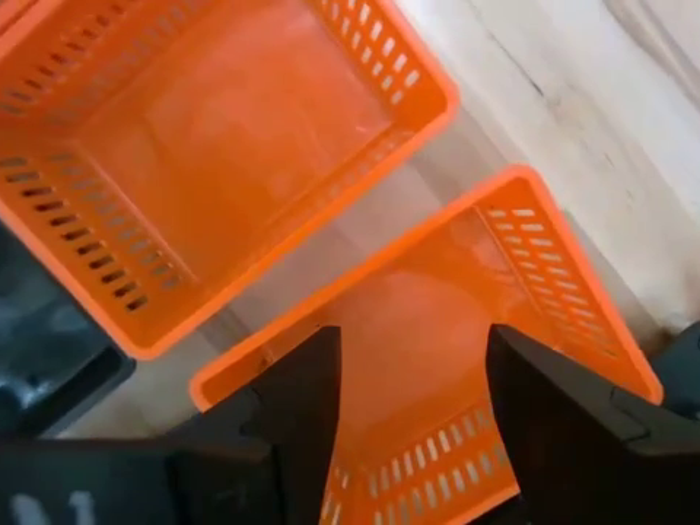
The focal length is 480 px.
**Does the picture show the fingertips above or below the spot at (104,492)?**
above

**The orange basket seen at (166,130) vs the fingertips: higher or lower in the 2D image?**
higher

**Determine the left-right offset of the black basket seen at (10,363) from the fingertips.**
0.190 m left

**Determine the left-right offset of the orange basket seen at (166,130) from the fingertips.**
0.103 m left

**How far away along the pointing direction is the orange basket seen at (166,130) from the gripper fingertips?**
around 0.126 m

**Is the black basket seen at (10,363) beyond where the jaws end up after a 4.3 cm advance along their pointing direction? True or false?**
true

